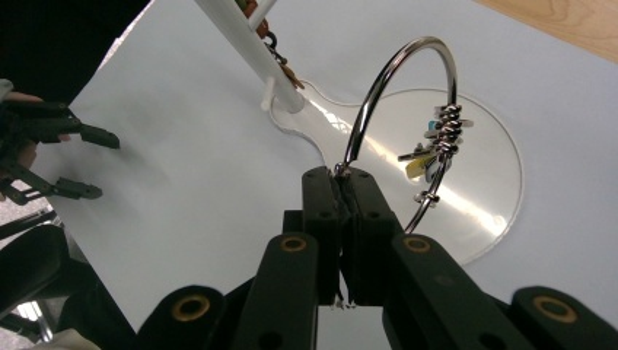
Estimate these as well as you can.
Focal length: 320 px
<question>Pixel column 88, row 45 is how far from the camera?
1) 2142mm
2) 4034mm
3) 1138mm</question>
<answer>3</answer>
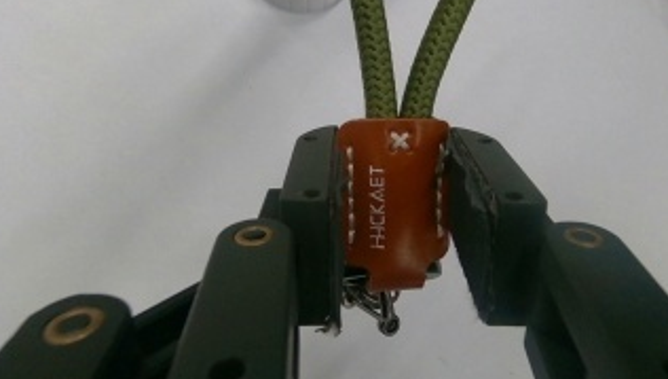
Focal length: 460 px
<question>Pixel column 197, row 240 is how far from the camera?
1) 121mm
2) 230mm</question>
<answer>2</answer>
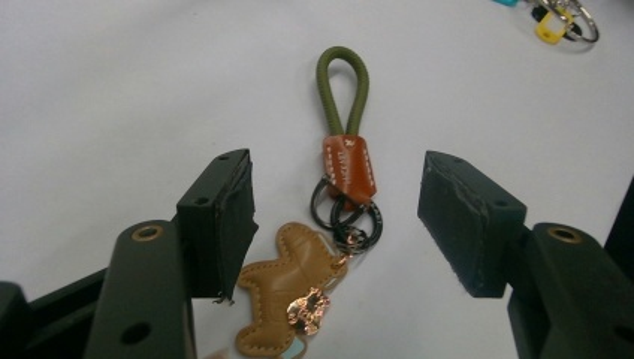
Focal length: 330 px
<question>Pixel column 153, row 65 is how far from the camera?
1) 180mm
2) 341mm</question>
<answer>1</answer>
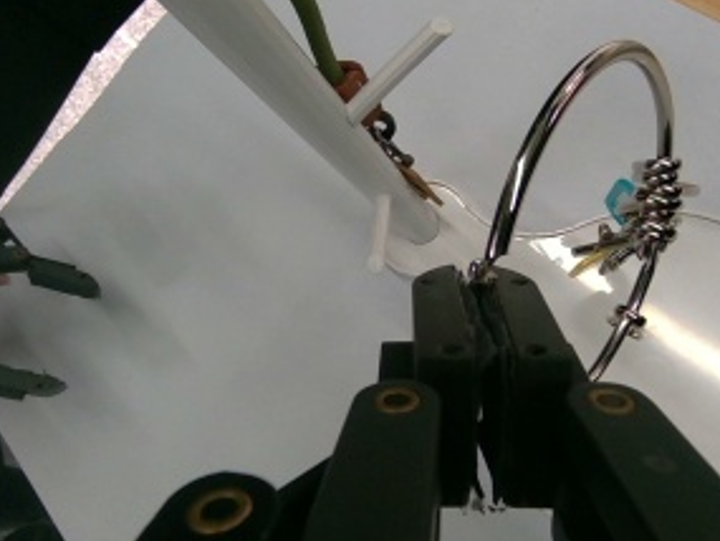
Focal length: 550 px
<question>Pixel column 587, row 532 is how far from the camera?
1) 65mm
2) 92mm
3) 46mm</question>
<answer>1</answer>
